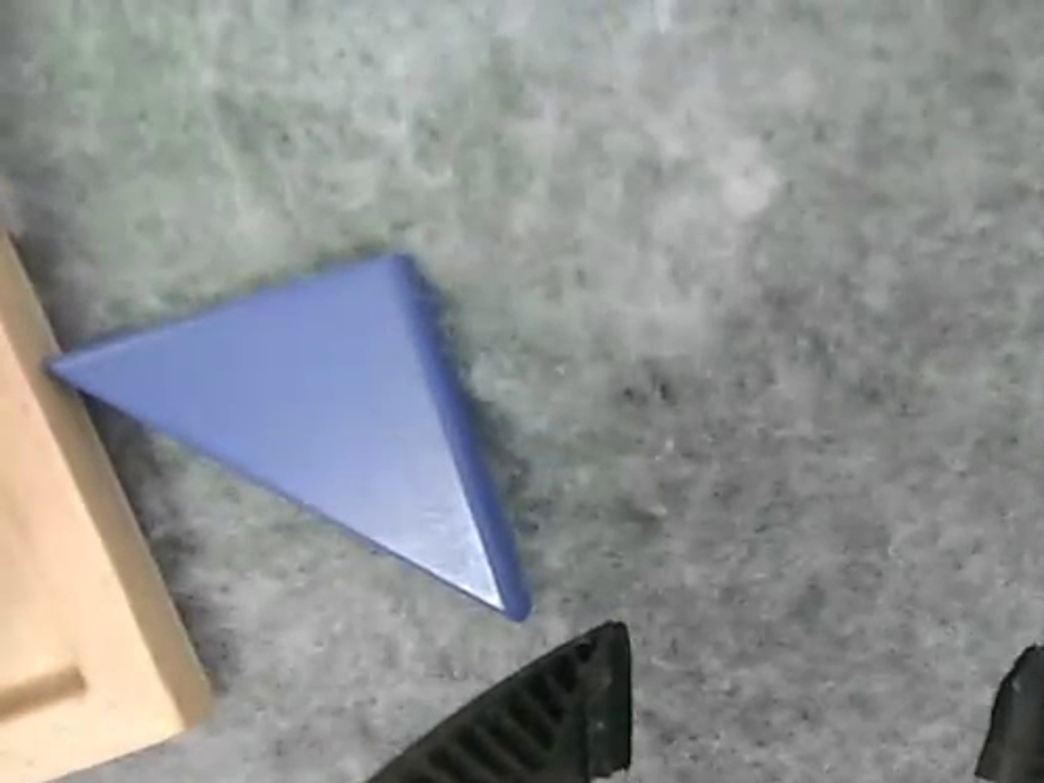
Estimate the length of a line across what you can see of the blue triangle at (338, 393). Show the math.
Physical size ≈ 3.4 cm
Endpoints: (285, 496), (409, 259)
Size in the image = √((409 - 285)² + (496 - 259)²) = 267 px
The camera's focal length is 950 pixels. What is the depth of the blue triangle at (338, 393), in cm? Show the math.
Depth = focal length · physical size / size in the image = 950 · 3.4 / 267 = 12.1 cm
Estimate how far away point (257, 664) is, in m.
0.134
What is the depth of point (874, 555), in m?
0.134
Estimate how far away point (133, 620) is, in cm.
12.5
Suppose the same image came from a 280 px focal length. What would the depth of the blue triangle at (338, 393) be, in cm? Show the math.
Depth = focal length · physical size / size in the image = 280 · 3.4 / 267 = 3.6 cm
